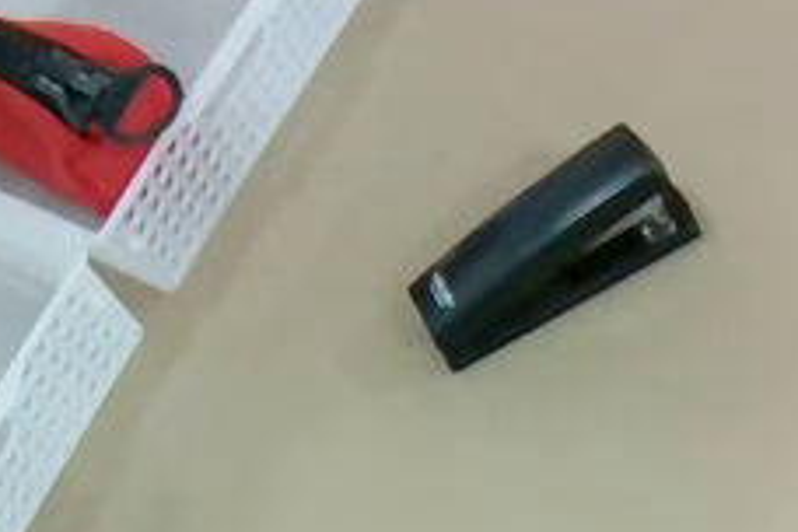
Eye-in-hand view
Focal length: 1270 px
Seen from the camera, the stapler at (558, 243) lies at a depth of forty-eight centimetres.
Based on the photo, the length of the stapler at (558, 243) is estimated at eleven centimetres.
